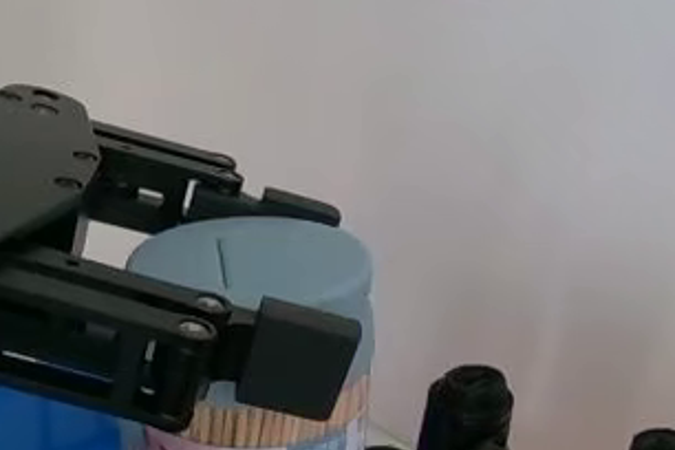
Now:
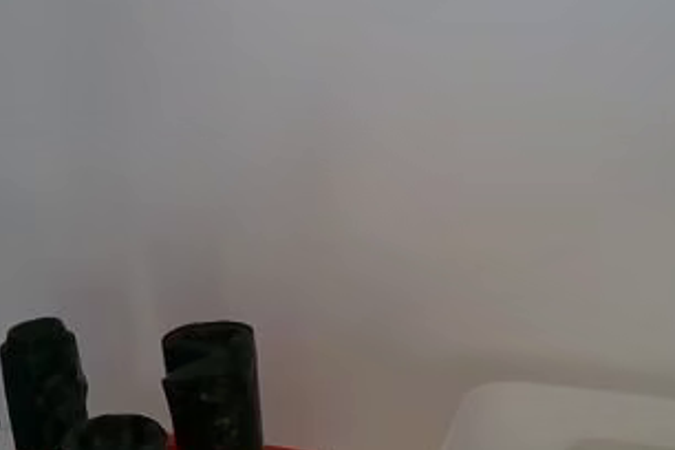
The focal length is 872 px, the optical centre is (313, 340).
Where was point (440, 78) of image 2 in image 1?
out of view
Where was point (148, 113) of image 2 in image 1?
[632, 133]
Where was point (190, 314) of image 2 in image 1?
[600, 367]
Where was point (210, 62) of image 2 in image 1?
out of view
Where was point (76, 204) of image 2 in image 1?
[505, 211]
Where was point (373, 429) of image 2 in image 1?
out of view
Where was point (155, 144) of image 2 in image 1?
[627, 170]
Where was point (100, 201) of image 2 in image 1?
[535, 216]
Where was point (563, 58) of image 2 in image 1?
out of view
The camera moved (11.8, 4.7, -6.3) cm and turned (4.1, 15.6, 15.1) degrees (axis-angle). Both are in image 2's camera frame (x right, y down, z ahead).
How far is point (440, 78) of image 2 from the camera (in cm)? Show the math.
Same point in image 1: out of view, so can't triangulate
Depth by eye ≈ 50.9 cm
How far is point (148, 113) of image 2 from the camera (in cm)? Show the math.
Same point in image 1: (632, 133)
Lens distortion: small
With the camera's turn undone = (632, 133) rotated by (-4.1, -15.6, -15.1) degrees = (330, 166)
Parallax in x = 330 − 148 = 182 px
Pixels from centre = 330 − 313 = 17 px
Depth = (focal length × move right − pixels from centre × move ahead) / parallax = (872 × 11.8 − 17 × (-6.3)) / 182 = (10289.6 − (-107.1)) / 182 = 10396.7 / 182 = 57.1 cm
